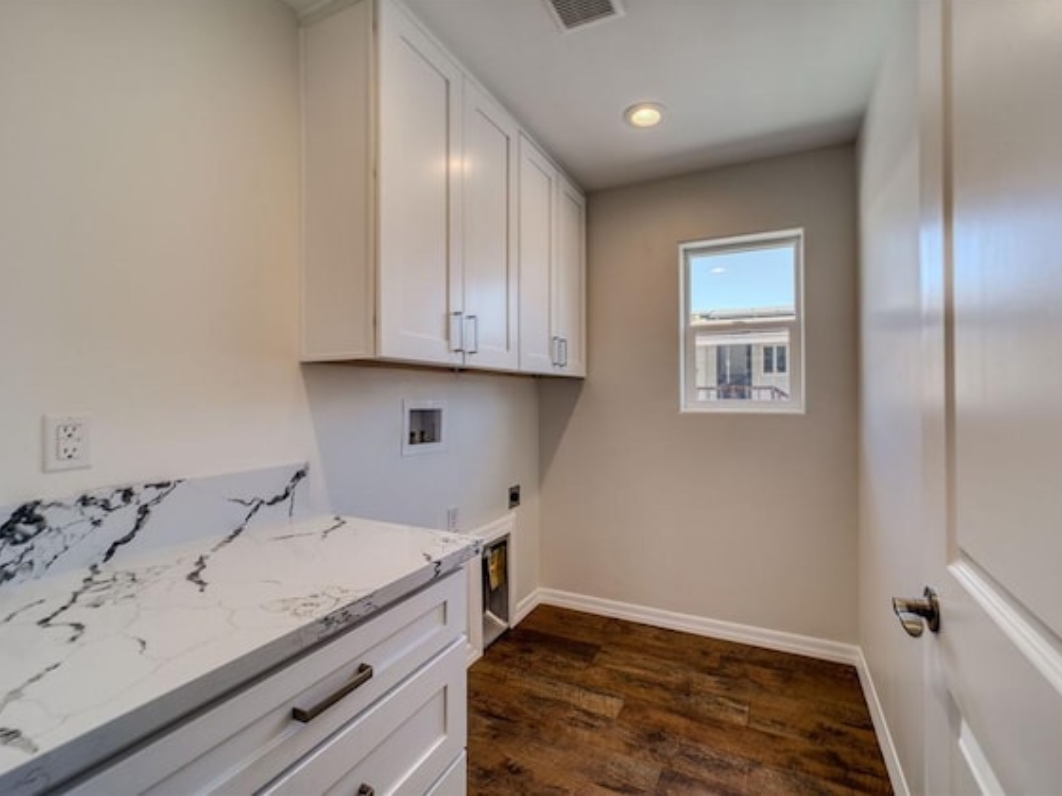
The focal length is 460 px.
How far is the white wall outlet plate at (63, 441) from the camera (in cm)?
97.2
